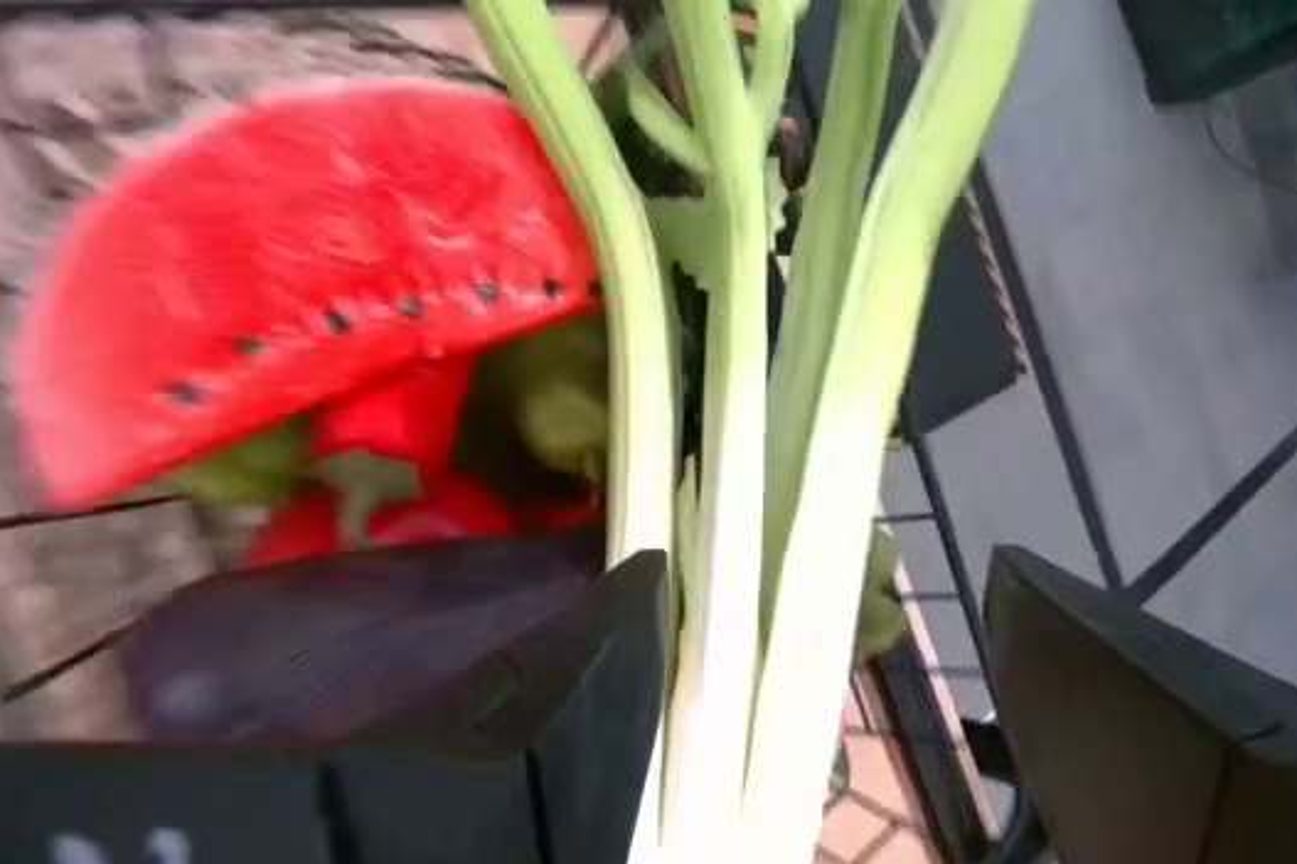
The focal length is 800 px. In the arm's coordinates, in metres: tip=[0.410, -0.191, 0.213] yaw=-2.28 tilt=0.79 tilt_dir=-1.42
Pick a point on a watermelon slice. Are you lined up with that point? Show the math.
Watermelon slice: at (279, 247)
Going straight down, the gripper lands at: (447, 601)
Gap right in the image ≈ -0.068 m
Gap up in the image ≈ 0.073 m
Image right, in the arm's axes = (cos(yaw), sin(yaw)) = (cos(-2.28), sin(-2.28)) = (-0.651, -0.759)
Image up, in the arm's axes = (-sin(yaw), cos(yaw)) = (0.759, -0.651)
Move = gap right * image right + gap up * image up = -0.068 * (-0.651, -0.759) + 0.073 * (0.759, -0.651) = (0.100, 0.004) m
New position = tip + move = (0.410, -0.191) + (0.100, 0.004) = (0.510, -0.187) m
Distance to move = sqrt(0.100^2 + 0.004^2) = 0.100 m
Lined up (within 0.02 m)? 0.100 >= 0.02, so no
